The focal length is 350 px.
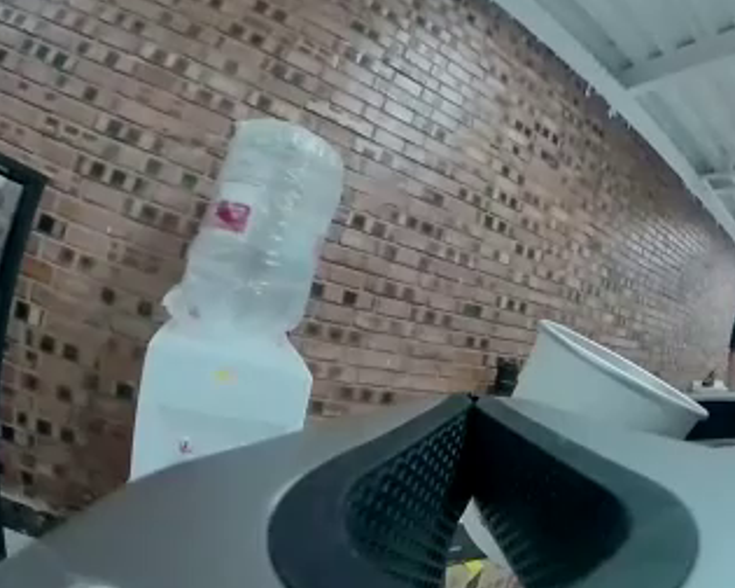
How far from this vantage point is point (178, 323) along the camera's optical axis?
662mm

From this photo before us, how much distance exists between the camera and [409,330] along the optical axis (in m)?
1.197

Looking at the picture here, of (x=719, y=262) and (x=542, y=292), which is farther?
(x=719, y=262)

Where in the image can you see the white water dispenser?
[229,376]

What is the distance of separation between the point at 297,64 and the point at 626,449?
1.208 meters

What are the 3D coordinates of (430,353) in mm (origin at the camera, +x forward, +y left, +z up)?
(1233, -214, -213)

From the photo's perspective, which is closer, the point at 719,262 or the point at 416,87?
the point at 416,87

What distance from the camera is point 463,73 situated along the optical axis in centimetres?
117.3

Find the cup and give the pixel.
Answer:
[619,381]

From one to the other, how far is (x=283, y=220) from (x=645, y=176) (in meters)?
2.227

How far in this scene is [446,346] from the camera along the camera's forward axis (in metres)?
1.256

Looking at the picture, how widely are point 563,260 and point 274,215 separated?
1319 mm

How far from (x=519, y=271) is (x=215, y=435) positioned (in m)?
1.191

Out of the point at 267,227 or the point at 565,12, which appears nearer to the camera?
the point at 267,227

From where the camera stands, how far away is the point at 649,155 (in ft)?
5.594

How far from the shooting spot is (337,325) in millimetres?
1113

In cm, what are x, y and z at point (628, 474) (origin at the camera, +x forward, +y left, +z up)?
(5.7, -5.1, -4.0)

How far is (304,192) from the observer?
0.682 meters

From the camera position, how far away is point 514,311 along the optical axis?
1.356m
